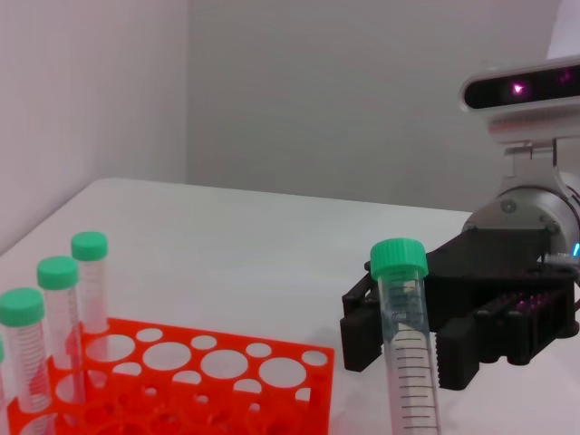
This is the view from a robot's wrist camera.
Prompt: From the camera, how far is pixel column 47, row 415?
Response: 11.9 in

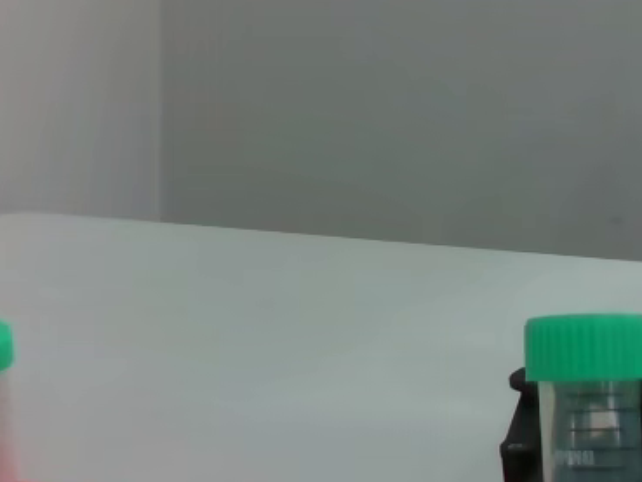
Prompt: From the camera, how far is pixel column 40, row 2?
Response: 33.0 in

